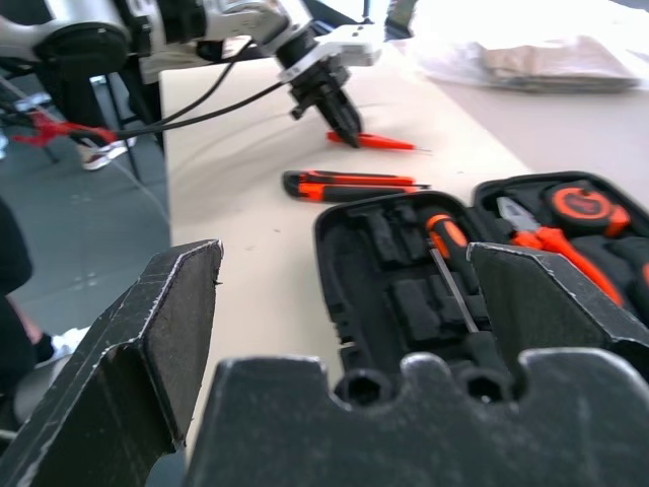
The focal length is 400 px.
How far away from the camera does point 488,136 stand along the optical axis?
0.487 meters

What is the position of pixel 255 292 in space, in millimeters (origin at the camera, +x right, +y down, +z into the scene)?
(-53, 42, 326)

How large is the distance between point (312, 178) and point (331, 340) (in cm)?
17.1

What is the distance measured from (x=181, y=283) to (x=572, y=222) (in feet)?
1.168

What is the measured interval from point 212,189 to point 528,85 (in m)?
0.457

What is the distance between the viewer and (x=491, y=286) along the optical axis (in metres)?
0.093

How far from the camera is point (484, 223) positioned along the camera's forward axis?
0.339 meters

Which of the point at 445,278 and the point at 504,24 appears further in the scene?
the point at 504,24

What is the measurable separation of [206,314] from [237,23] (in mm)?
364

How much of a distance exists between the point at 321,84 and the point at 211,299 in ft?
1.236

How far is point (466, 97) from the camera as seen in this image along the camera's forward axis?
556 millimetres

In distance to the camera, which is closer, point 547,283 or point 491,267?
point 547,283

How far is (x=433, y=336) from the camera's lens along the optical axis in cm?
27.5

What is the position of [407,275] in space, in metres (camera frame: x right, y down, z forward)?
(0.068, 0.028, 0.322)

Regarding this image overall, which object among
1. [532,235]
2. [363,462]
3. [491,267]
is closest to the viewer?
[363,462]

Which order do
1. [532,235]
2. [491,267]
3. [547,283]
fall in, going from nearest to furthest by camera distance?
1. [547,283]
2. [491,267]
3. [532,235]

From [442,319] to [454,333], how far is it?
1.3 cm

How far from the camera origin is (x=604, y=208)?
1.139 feet

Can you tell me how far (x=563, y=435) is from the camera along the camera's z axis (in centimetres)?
4.2

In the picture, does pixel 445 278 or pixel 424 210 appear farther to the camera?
pixel 424 210

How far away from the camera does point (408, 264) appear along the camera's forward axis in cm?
32.7

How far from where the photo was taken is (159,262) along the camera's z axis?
0.074m

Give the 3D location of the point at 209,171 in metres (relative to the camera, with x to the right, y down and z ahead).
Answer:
(-0.122, -0.075, 0.442)
